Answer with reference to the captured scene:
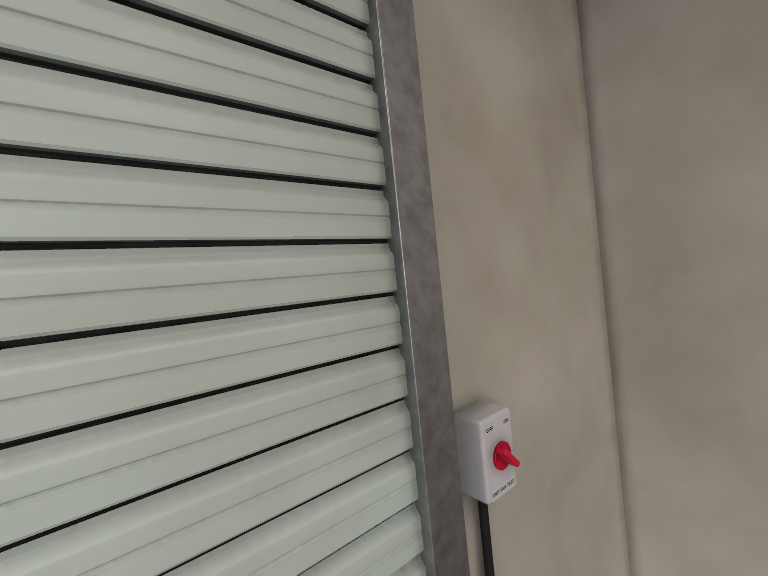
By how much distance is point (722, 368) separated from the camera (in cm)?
102.0

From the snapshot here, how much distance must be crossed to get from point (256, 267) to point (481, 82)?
0.73 m

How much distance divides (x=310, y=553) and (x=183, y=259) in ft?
1.27

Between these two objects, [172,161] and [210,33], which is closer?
[172,161]

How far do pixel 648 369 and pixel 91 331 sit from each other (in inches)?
54.55

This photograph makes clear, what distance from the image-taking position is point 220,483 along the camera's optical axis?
403 millimetres

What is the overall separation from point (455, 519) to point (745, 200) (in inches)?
42.46

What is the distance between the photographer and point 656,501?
117.2 cm

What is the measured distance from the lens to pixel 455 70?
801 millimetres

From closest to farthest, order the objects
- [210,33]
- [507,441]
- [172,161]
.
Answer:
[172,161], [210,33], [507,441]

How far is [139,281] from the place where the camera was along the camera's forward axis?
362mm

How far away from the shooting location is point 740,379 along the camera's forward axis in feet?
3.26

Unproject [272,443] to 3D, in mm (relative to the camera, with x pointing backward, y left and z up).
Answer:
(-436, 132, -184)

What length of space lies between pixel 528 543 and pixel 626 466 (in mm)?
579

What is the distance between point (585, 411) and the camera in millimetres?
1107

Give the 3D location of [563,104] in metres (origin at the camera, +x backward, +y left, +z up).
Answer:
(-1.121, -0.545, 0.557)

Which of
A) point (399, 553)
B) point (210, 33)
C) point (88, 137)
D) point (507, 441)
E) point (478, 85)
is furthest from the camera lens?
point (478, 85)

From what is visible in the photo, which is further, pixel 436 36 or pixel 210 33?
pixel 436 36

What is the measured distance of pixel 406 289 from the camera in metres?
0.56

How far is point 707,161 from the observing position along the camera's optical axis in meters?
1.00

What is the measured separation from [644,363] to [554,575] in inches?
26.23

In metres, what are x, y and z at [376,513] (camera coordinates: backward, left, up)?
(-0.524, 0.011, -0.321)

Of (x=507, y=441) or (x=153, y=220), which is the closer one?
(x=153, y=220)
